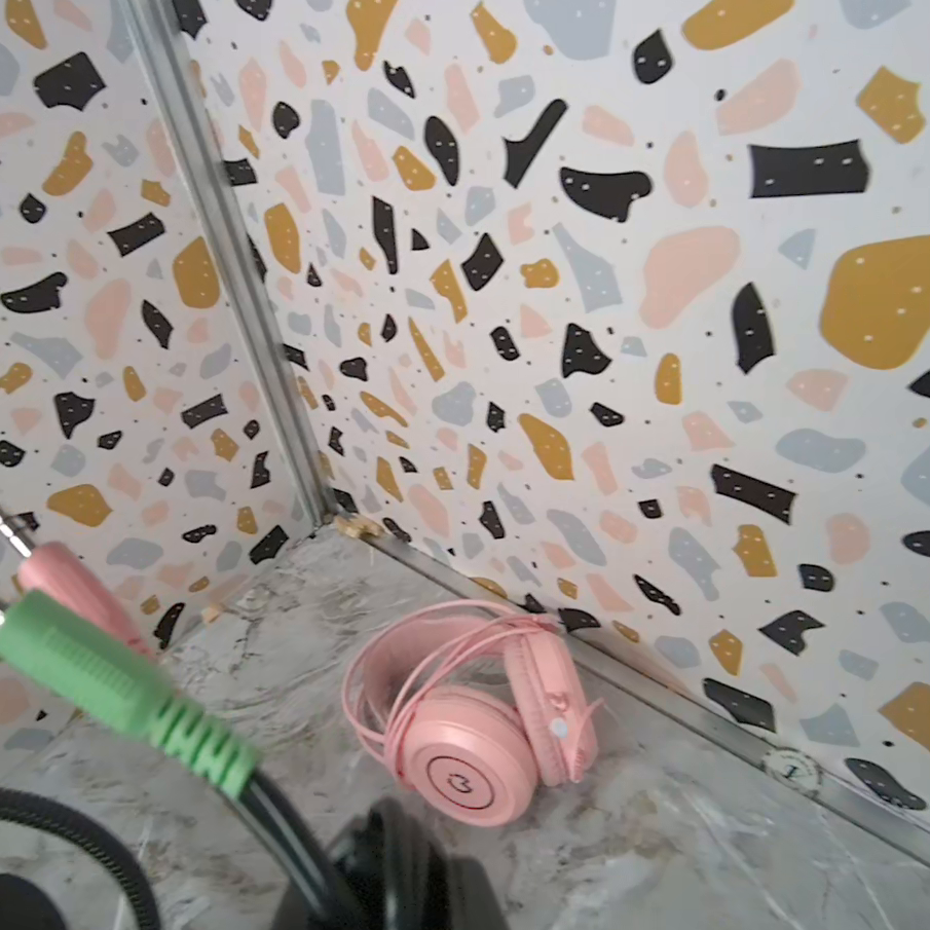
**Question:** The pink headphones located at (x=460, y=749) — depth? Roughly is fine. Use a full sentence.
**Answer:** Relative to the camera, the pink headphones located at (x=460, y=749) sits at a depth of 48 centimeters.

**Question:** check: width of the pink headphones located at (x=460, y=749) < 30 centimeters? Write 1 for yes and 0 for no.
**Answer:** 1

